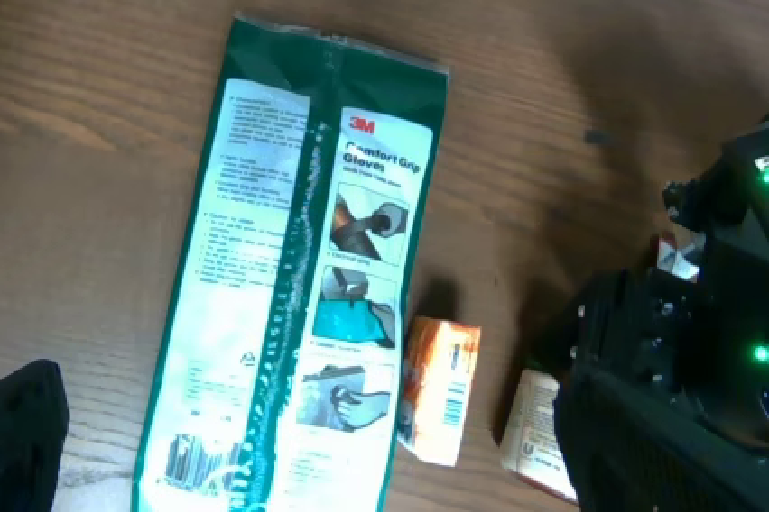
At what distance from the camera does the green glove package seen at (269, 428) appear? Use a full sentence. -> The camera sees the green glove package at a depth of 31.1cm.
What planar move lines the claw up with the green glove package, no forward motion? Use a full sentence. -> To line the gripper up with the green glove package, it should move 2.0cm left and 17.9cm down.
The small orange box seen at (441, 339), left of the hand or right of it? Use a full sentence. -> To grasp the small orange box seen at (441, 339), the jaws have to slide right.
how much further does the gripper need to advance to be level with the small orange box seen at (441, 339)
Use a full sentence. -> The forward distance from the fingertips along the gripper's axis to the small orange box seen at (441, 339) is 18.3cm.
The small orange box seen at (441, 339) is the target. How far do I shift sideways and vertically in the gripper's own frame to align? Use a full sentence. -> The in-plane displacement from the gripper axis to the small orange box seen at (441, 339) amounts to 7.4cm right and 14.5cm down.
